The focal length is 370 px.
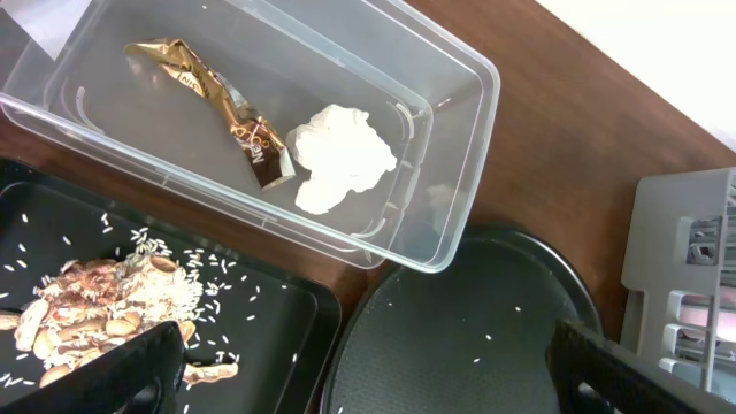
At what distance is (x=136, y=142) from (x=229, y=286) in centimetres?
13.9

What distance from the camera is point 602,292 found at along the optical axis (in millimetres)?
485

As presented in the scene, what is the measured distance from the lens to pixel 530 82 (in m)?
0.480

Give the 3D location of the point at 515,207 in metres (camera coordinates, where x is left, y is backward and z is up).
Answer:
(-0.176, -0.446, 0.000)

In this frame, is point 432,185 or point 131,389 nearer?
point 131,389

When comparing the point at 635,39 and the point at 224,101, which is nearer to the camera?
the point at 224,101

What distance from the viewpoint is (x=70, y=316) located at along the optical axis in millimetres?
262

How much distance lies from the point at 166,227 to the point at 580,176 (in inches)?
19.28

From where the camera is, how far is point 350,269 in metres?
0.358

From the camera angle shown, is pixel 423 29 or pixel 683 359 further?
pixel 683 359

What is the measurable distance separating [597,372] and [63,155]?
0.354 metres

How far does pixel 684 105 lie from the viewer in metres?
0.587

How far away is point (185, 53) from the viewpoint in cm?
28.4

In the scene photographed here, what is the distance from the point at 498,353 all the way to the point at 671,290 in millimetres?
233

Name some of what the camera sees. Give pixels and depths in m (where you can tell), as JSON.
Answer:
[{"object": "clear tub", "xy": [461, 137]}, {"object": "gold foil wrapper", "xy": [222, 107], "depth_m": 0.298}]

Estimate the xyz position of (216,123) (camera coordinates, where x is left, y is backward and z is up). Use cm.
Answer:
(13.2, -32.3, 7.3)

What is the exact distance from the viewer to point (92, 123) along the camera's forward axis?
0.288 metres

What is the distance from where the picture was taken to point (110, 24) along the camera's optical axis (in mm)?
301
